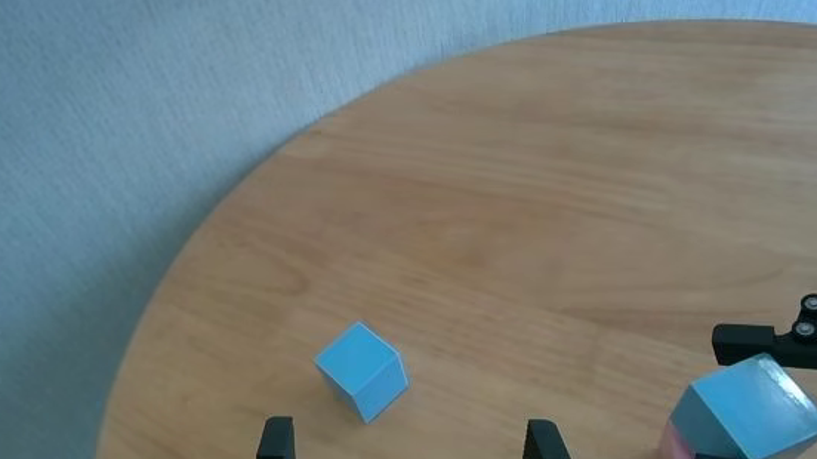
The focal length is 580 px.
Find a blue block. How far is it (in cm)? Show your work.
Pixel: (361, 367)
Edges: (337, 339), (391, 400)
Apparent size = sqrt((391 - 337)**2 + (400 - 339)**2) = 81 px
Actual size ~ 4.0 cm
Distance from the camera = focal length * actual size / apparent size = 580 * 4.0 / 81 = 28.6 cm
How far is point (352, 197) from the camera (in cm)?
40.2
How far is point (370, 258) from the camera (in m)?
0.361
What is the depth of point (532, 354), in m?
0.293
